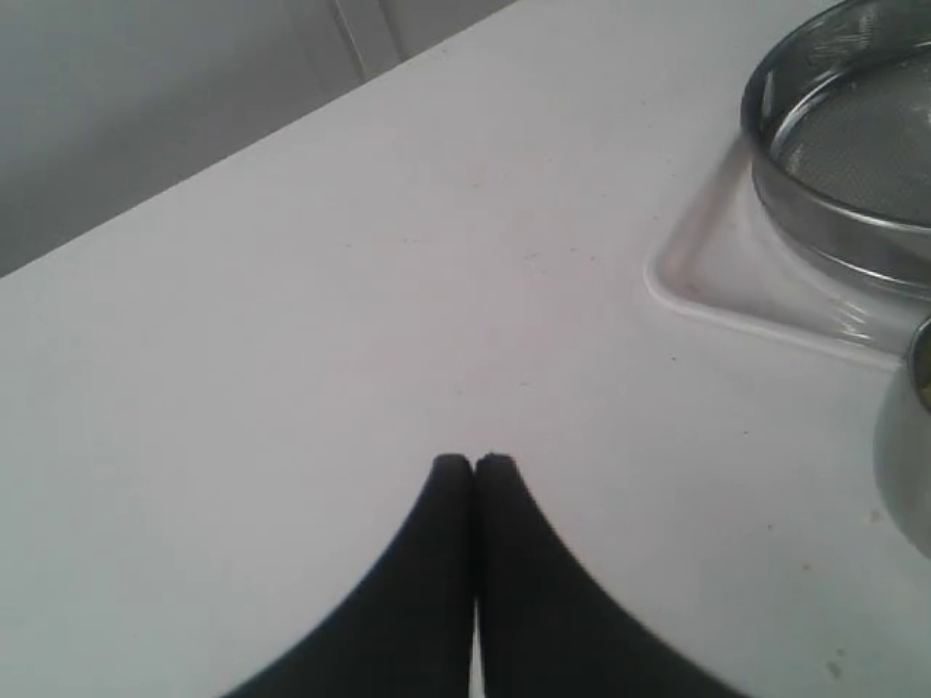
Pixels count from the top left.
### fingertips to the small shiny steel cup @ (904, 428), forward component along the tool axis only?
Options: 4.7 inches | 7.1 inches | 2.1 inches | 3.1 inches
3.1 inches

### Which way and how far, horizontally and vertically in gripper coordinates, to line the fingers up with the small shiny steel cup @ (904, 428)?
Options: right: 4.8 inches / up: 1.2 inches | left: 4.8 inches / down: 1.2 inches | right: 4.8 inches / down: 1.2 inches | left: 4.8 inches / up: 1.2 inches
right: 4.8 inches / down: 1.2 inches

